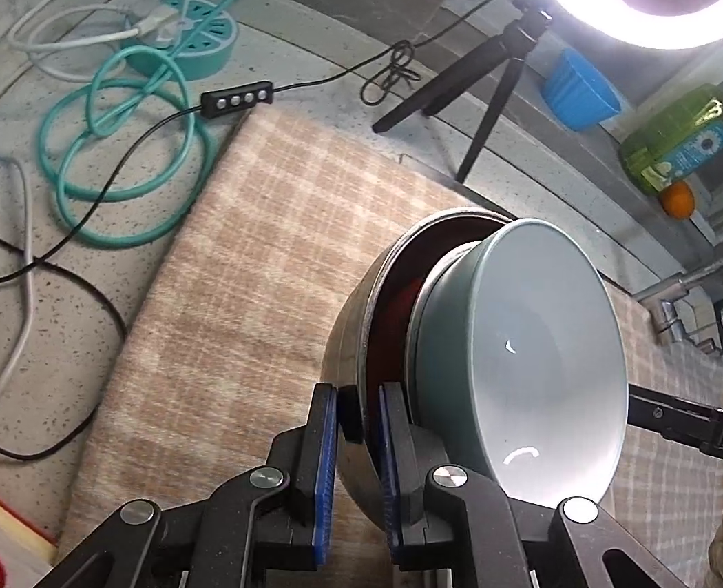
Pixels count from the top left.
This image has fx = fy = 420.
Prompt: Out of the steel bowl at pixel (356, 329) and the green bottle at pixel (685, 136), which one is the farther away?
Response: the green bottle

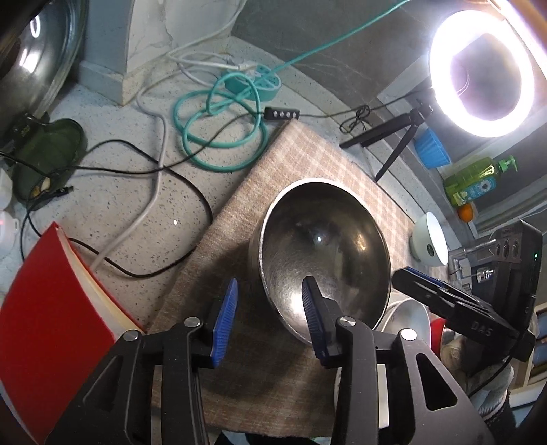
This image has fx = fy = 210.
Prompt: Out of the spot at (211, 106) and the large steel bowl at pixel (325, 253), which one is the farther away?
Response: the spot at (211, 106)

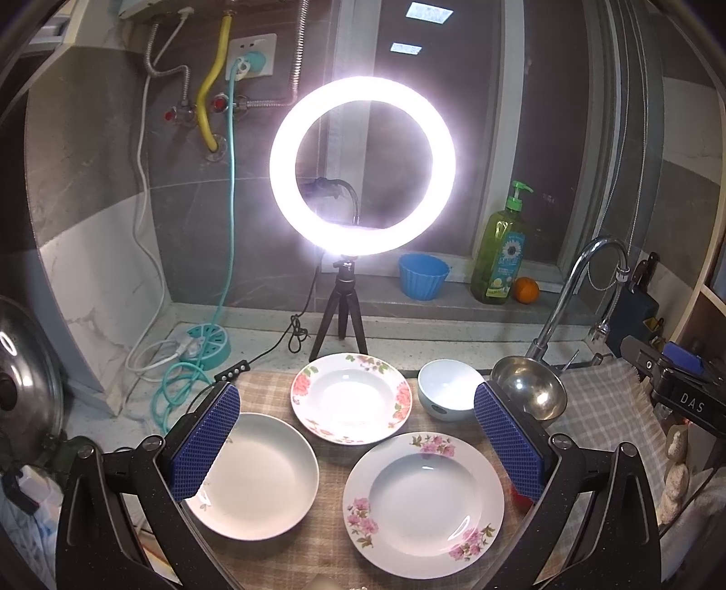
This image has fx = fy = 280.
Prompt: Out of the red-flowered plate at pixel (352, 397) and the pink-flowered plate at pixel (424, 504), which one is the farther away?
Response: the red-flowered plate

